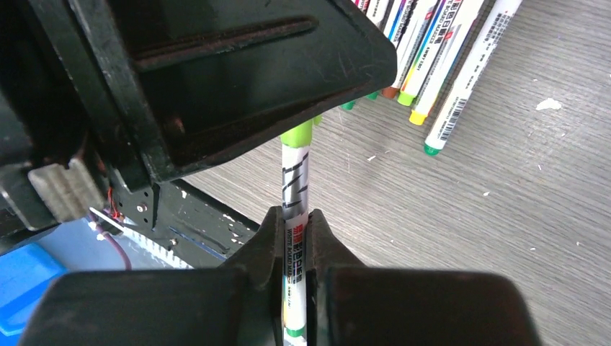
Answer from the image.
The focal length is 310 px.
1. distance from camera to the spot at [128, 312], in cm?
Around 3.2 centimeters
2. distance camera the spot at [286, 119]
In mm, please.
Around 84 millimeters
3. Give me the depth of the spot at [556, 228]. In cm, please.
Around 19.5 centimeters
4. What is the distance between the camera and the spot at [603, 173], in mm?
Around 174 millimeters
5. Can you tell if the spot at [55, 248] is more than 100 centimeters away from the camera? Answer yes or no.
No
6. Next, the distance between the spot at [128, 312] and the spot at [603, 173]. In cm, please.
Around 23.6 centimeters
